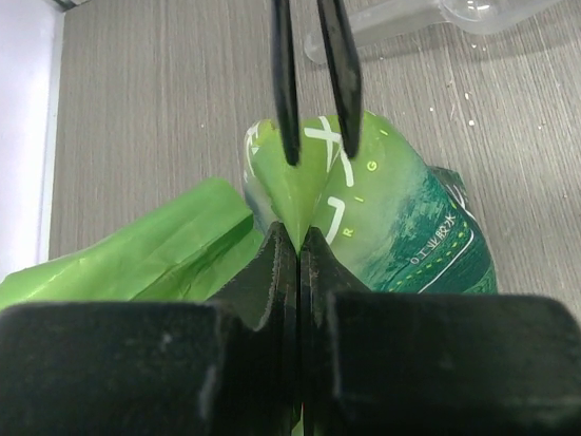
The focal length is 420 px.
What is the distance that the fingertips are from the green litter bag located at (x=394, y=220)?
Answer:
My estimate: 4.1 centimeters.
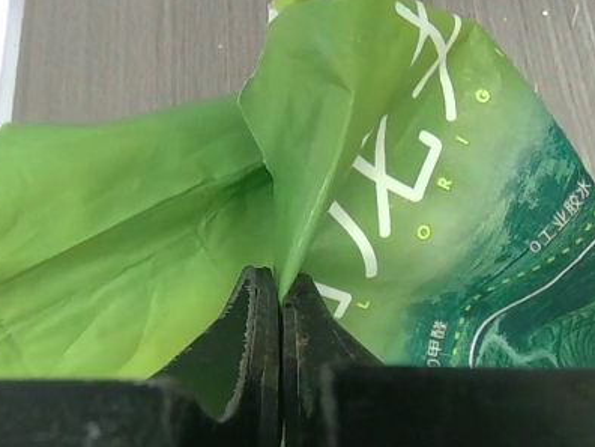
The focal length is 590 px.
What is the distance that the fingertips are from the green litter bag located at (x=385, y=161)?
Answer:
My estimate: 4.2 centimeters.
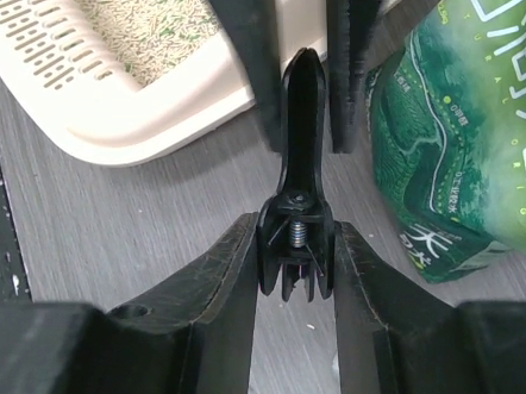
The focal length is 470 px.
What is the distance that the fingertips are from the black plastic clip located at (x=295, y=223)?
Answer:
My estimate: 0.9 centimeters.
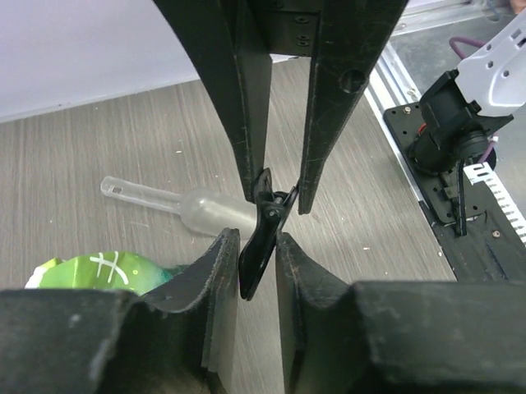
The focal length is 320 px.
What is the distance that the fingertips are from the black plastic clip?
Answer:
My estimate: 2.1 centimeters.
